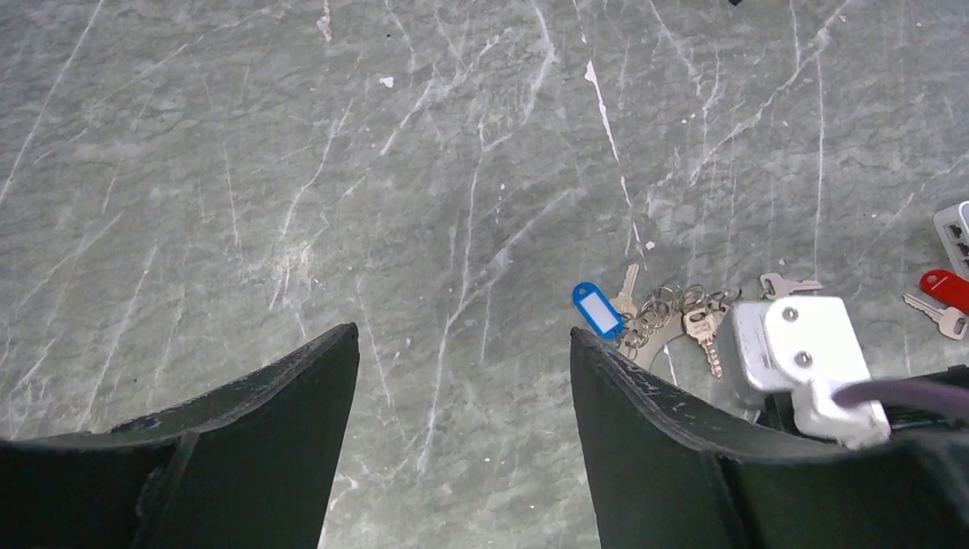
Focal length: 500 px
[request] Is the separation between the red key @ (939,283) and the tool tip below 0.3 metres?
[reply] No
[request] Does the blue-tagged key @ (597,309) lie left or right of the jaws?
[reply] Right
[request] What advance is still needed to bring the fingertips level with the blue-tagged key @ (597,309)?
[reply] ~0.140 metres
